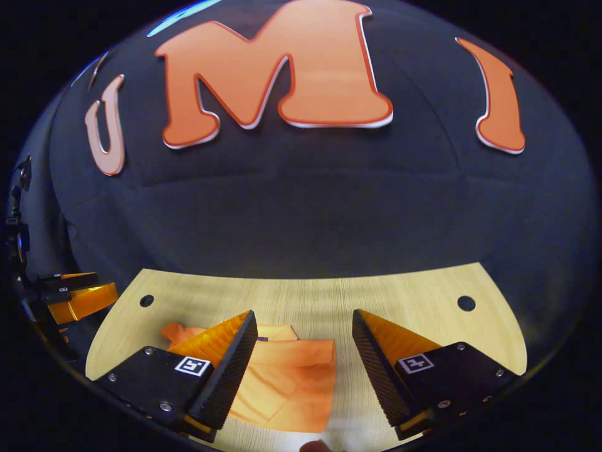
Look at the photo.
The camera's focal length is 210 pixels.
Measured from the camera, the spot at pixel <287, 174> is thirty centimetres away.
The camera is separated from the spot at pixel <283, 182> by thirty-one centimetres.
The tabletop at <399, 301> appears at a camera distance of thirty-seven centimetres.
